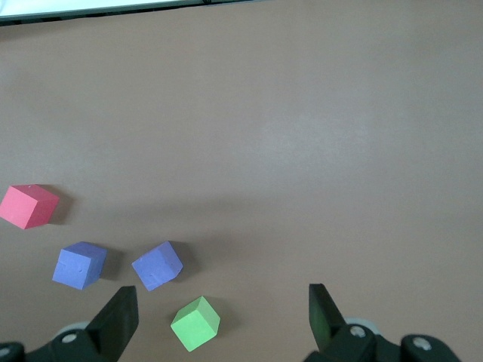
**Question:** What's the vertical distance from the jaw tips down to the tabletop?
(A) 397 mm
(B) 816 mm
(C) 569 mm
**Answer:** A

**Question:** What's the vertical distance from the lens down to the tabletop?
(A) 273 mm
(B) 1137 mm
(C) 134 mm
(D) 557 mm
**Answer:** D

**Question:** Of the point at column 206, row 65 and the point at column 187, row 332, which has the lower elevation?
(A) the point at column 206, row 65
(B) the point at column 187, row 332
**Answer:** A

